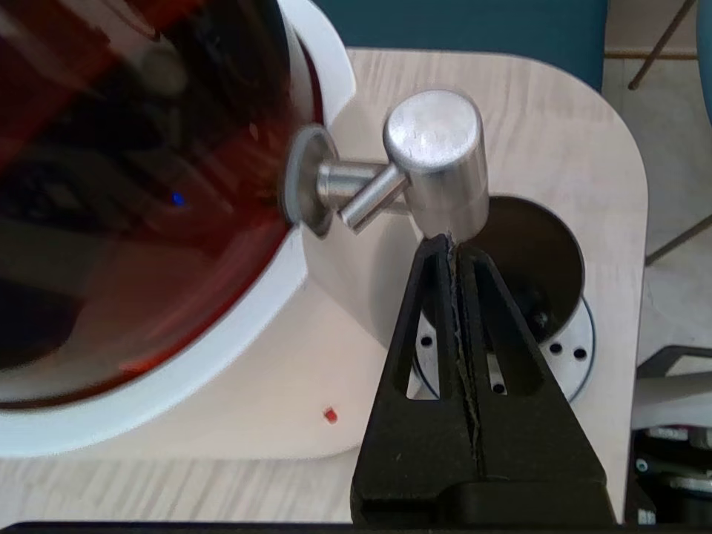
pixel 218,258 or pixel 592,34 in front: Pixel 218,258
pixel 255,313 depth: 16 cm
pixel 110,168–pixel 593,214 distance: 36 cm
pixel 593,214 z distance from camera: 38 cm
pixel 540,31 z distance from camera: 83 cm
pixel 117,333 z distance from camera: 15 cm
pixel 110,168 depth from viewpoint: 12 cm
